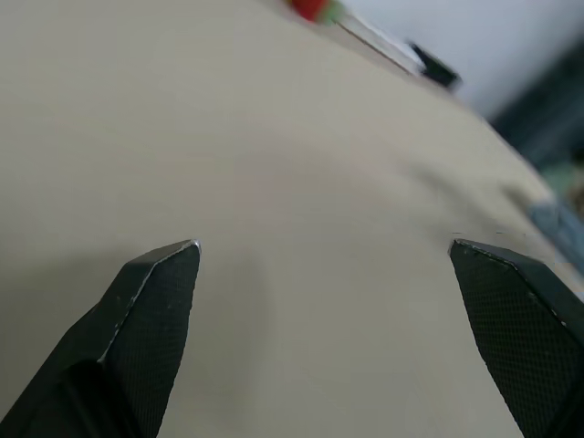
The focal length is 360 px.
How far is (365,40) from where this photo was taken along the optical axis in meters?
0.68

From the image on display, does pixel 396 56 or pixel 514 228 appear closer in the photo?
pixel 514 228

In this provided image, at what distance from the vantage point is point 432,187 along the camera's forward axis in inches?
13.58

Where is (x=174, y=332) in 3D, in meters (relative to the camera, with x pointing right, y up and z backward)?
(-0.026, -0.025, -0.080)

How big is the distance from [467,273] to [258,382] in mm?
67

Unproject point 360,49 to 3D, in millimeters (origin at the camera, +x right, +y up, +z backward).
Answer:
(123, 313, -645)

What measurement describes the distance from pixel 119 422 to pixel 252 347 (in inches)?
2.36

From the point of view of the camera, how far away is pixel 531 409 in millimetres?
67

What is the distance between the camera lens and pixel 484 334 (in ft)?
0.28

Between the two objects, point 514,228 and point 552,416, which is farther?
point 514,228

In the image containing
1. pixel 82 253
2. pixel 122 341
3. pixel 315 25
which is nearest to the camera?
pixel 122 341

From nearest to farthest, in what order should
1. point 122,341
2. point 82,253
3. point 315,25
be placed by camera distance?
point 122,341 < point 82,253 < point 315,25

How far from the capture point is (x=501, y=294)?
78mm

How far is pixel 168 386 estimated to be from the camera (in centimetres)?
7.5

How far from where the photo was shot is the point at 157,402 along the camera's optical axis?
0.229 feet

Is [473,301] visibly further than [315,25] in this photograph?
No

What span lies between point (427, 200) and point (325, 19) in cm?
42.2

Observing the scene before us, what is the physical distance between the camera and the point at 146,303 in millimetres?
67

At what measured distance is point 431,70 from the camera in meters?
0.81

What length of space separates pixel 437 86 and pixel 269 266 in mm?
857

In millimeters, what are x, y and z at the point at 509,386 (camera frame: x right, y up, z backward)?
(45, -34, -74)
